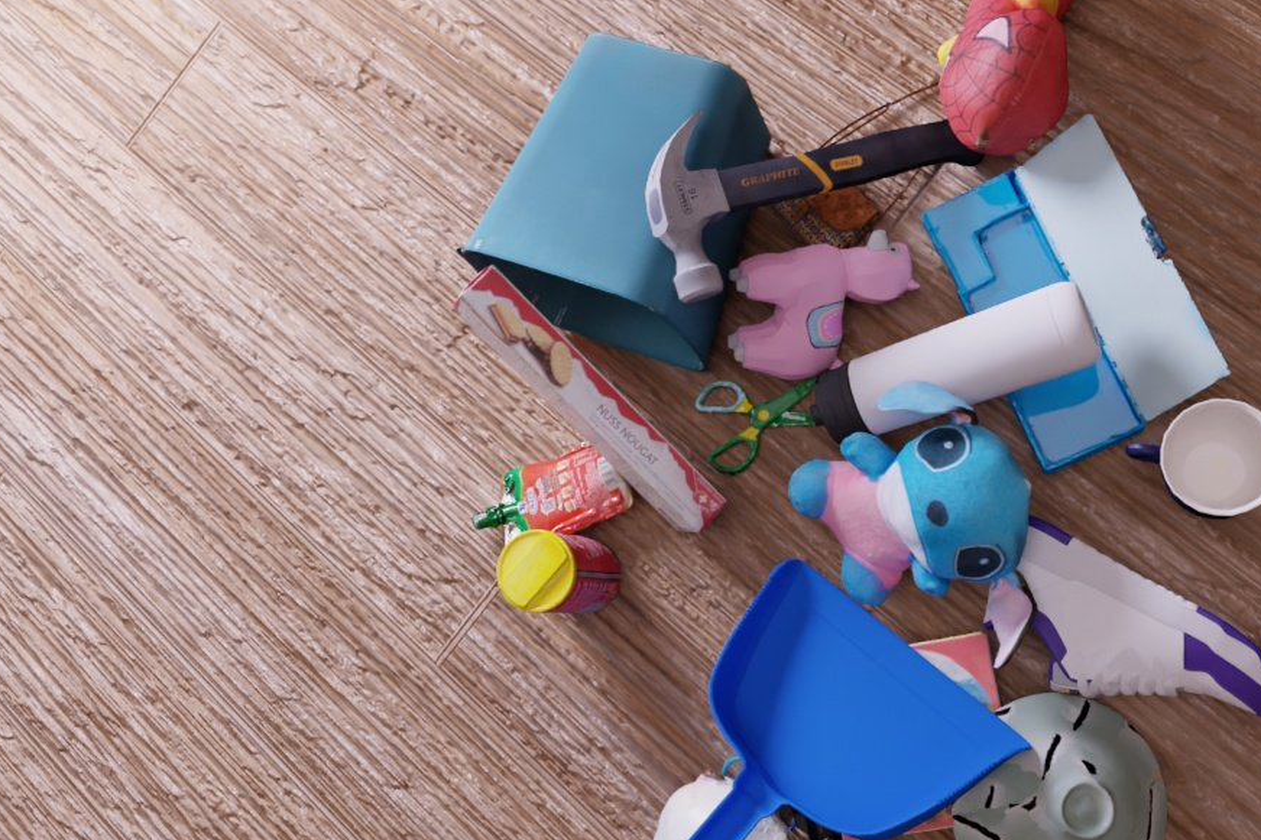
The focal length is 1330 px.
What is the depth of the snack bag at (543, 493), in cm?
117.7
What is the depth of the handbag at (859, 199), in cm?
115.2
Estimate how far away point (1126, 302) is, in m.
1.048
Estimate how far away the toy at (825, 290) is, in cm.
112.1
